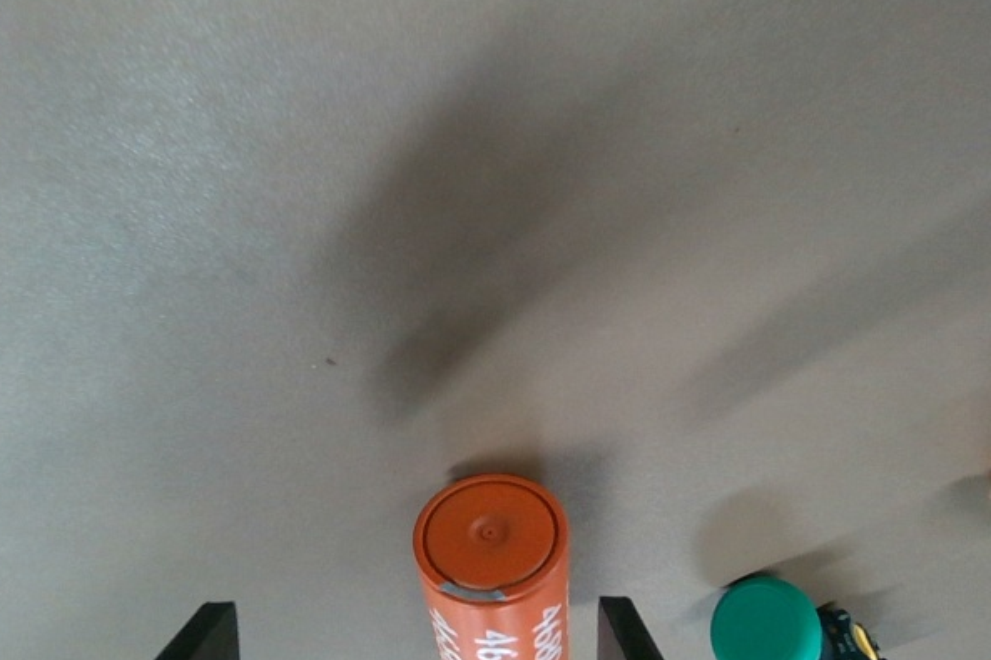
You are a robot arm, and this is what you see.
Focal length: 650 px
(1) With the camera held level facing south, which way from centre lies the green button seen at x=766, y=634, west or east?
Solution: west
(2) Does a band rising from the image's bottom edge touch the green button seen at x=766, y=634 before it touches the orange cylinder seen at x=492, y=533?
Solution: yes
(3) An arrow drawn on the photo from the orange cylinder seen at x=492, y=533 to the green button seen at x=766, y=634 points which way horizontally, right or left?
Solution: right
